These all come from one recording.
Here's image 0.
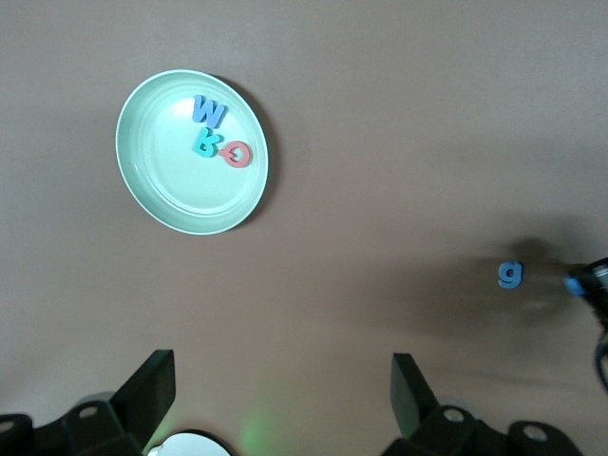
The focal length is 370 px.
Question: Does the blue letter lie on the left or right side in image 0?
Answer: Left.

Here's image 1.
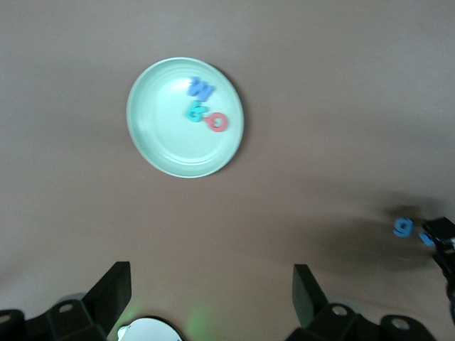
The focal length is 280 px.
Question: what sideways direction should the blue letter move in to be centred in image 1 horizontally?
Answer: Left.

